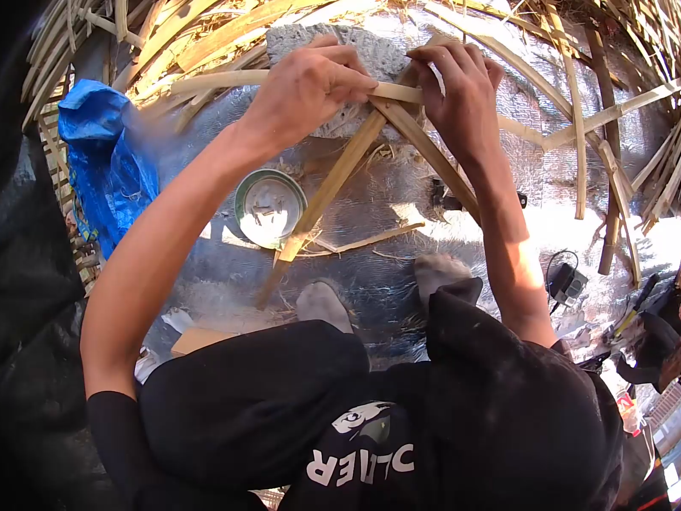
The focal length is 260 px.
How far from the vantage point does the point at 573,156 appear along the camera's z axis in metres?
0.302

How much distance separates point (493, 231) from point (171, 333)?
2.714 ft

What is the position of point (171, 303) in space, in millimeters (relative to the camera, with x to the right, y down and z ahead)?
(-450, 126, 579)

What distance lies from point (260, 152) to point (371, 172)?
0.708ft

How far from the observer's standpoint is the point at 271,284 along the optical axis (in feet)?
1.370

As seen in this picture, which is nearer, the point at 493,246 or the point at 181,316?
the point at 493,246

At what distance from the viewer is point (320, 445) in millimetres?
195

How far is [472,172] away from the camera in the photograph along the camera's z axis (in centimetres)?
24.3

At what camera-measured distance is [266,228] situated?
44.5 centimetres

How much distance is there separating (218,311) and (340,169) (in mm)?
439

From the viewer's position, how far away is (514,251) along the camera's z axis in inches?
10.38

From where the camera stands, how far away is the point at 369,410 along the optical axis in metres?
0.242

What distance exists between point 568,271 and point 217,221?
27.66 inches

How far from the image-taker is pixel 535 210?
0.354 m

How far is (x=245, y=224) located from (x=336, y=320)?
9.42 inches

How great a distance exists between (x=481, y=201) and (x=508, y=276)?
104 millimetres

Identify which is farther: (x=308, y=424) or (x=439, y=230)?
(x=439, y=230)

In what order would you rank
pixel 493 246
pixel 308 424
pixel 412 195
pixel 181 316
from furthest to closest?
pixel 181 316
pixel 412 195
pixel 493 246
pixel 308 424

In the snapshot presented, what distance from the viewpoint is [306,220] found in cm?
34.2

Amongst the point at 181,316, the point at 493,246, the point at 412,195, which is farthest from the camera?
the point at 181,316

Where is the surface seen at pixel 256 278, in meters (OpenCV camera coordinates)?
(-0.166, 0.045, 0.497)

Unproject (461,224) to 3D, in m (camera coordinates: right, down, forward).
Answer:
(0.197, -0.051, 0.392)

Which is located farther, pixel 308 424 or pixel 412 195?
pixel 412 195
